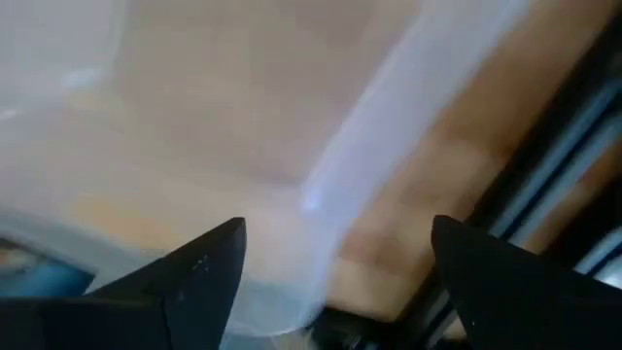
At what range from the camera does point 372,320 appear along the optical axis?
25.0cm

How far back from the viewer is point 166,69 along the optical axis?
16.3cm

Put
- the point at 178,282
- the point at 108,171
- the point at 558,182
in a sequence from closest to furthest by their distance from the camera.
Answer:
the point at 178,282 < the point at 558,182 < the point at 108,171

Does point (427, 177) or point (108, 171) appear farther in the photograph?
point (108, 171)

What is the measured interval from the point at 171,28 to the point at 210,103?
40 mm

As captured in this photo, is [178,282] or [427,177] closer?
[178,282]

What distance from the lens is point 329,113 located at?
0.544ft

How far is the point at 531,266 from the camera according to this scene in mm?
68

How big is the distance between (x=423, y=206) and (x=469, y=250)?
0.355ft

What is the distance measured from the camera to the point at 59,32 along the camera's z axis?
6.27 inches

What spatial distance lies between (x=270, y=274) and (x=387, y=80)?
0.520 ft

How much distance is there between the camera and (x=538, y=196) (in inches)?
6.59

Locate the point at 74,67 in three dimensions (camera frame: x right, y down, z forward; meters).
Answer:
(-0.127, -0.057, 0.168)

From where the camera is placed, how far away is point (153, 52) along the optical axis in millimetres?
160

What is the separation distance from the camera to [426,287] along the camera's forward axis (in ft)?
0.733

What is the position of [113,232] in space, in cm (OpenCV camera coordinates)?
(-14.5, 4.3, 23.0)

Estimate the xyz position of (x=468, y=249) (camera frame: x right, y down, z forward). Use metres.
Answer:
(0.042, 0.020, 0.084)

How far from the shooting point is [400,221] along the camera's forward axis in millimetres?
196

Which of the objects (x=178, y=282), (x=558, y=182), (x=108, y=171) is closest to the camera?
(x=178, y=282)

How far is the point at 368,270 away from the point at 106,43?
8.14 inches

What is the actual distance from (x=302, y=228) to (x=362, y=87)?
99 mm

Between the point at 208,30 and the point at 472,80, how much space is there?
0.129 m
